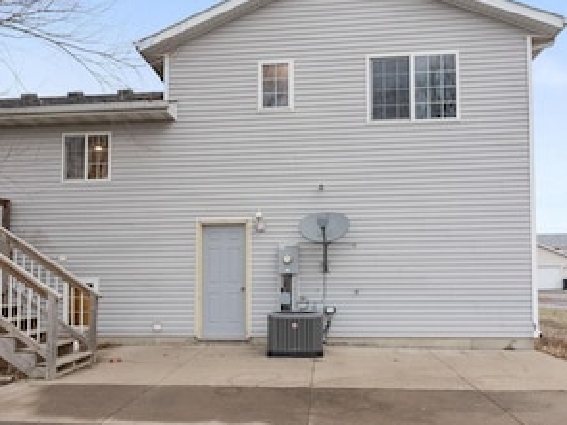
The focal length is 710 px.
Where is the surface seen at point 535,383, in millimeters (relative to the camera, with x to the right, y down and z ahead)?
(2765, 1895, 8558)

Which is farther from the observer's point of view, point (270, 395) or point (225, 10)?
point (225, 10)

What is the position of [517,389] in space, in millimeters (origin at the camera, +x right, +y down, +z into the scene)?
(2459, 1873, 8155)

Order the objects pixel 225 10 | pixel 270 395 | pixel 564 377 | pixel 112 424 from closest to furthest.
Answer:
1. pixel 112 424
2. pixel 270 395
3. pixel 564 377
4. pixel 225 10

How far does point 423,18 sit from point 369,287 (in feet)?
14.7

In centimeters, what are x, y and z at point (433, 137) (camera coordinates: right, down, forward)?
(237, -123, 1185)

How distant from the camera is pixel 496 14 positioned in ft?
38.5

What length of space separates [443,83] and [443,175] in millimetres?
1505

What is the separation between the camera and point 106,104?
11413 millimetres

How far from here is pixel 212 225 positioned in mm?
11936

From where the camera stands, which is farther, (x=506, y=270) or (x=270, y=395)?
(x=506, y=270)

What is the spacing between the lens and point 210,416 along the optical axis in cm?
638

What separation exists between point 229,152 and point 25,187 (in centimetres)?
364

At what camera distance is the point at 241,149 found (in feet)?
39.1

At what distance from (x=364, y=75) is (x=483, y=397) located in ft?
19.5

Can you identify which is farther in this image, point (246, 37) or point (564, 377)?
point (246, 37)

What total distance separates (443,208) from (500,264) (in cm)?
121

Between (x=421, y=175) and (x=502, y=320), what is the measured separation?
2.53 metres

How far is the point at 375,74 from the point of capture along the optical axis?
1193cm

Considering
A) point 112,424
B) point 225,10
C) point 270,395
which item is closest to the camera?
point 112,424

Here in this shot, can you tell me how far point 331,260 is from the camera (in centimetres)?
1178

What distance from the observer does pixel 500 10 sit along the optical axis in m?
11.6

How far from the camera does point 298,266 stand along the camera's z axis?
1178 centimetres
